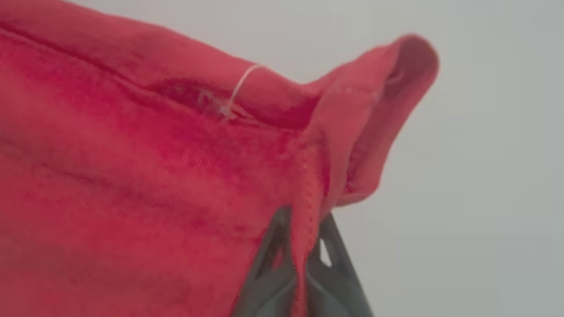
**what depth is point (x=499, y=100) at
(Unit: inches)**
12.8 in

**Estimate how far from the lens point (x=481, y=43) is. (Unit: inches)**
12.7 in

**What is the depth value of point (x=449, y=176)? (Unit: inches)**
13.1 in

